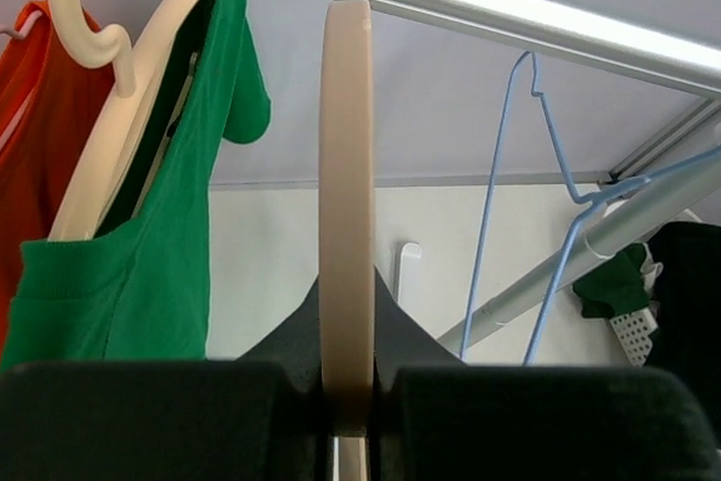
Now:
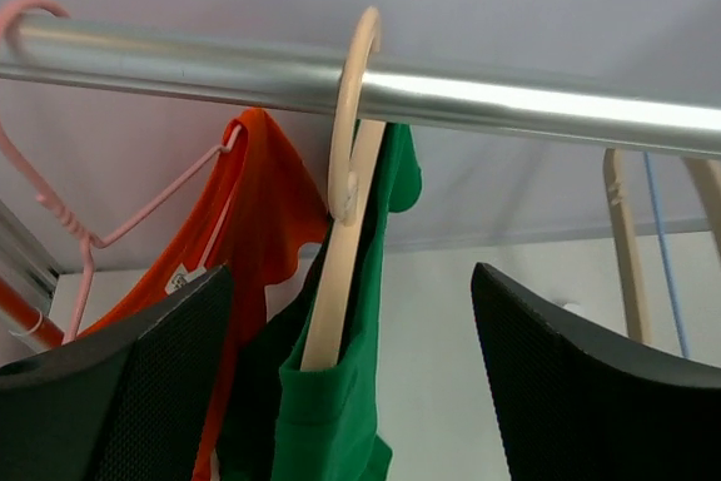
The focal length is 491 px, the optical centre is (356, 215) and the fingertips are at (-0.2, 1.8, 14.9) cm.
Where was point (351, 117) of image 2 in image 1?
out of view
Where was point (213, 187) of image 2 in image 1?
[2, 76]
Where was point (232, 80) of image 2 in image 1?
out of view
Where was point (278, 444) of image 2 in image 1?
[13, 322]
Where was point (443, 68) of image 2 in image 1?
out of view
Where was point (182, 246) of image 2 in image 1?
out of view
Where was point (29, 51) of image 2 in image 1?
out of view
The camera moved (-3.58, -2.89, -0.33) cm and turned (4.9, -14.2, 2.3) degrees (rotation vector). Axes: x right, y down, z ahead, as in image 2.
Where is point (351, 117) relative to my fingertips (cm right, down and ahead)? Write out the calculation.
Same point in image 1: out of view, so can't triangulate
Depth ≈ 13.2 cm
Right of the camera = (x - centre x) × depth / focal length = (351 - 356) × 13.2 / 491 = -0.1 cm
Down from the camera = (y - centre y) × depth / focal length = (117 - 215) × 13.2 / 491 = -2.6 cm
Offset = (right, down, depth) - fingertips = (-0.1, -2.6, 13.2) - (-0.2, 1.8, 14.9) = (0.1, -4.4, -1.7) cm
Between the fingers? no
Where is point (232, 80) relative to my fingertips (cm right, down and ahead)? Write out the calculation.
Same point in image 1: out of view, so can't triangulate
Depth ≈ 13.9 cm
Right of the camera = (x - centre x) × depth / focal length = (232 - 356) × 13.9 / 491 = -3.5 cm
Down from the camera = (y - centre y) × depth / focal length = (80 - 215) × 13.9 / 491 = -3.8 cm
Offset = (right, down, depth) - fingertips = (-3.5, -3.8, 13.9) - (-0.2, 1.8, 14.9) = (-3.3, -5.6, -1.0) cm
Between the fingers? no
